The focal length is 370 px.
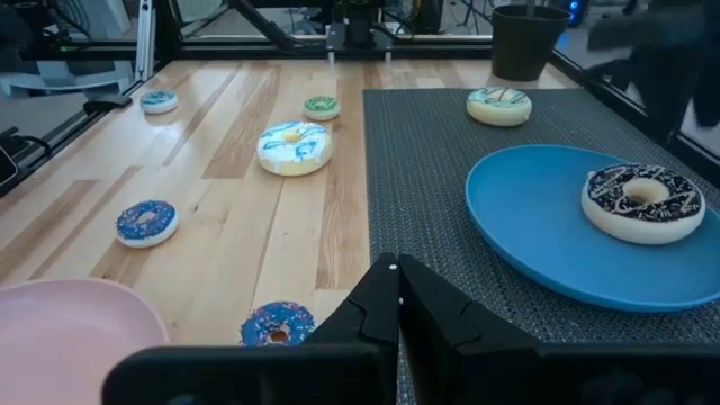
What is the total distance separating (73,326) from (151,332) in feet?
0.194

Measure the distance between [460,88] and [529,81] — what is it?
13.5cm

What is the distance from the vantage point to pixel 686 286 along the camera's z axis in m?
0.261

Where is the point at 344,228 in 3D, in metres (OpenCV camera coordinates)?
(-0.014, 0.022, 0.327)

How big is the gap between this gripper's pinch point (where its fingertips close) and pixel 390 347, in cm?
5.2

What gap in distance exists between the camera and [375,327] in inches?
2.48

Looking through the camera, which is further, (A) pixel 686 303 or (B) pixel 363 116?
(B) pixel 363 116

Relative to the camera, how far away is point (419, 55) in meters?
0.731

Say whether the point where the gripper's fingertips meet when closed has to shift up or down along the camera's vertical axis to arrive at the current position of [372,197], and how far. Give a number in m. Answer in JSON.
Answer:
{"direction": "up", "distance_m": 0.025}

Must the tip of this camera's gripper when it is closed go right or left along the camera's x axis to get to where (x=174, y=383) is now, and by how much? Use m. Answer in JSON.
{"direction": "left", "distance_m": 0.029}

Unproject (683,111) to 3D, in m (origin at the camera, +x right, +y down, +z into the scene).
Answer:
(0.246, -0.070, 0.275)

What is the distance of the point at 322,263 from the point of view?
294mm

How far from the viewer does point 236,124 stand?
492mm

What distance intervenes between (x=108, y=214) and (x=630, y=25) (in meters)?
0.452

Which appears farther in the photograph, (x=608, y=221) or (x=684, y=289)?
(x=608, y=221)

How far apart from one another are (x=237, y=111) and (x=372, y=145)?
0.711ft

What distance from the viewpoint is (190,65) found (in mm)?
696

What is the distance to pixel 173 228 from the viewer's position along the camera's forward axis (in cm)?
31.4

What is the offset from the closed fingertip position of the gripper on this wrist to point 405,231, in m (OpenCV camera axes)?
(0.030, 0.005, 0.215)

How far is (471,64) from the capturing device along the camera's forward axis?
699mm

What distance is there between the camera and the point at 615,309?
258 millimetres

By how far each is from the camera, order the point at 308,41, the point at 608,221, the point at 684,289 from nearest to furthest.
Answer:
the point at 684,289 → the point at 608,221 → the point at 308,41

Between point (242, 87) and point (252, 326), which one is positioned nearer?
point (252, 326)

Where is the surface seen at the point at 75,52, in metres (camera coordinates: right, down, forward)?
(-0.554, -0.296, 0.704)

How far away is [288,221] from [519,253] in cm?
20.0

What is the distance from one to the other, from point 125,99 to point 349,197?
41.6cm

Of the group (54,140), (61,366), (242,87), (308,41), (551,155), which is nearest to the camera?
(61,366)
